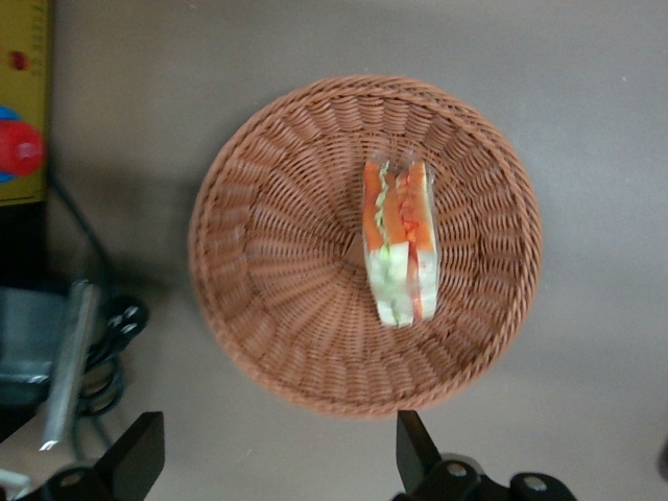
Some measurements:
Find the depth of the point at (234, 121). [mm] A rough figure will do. 366
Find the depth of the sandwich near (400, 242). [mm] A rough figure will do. 255
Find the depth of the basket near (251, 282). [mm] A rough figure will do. 388
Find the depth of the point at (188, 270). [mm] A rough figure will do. 398
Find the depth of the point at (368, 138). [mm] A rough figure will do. 355
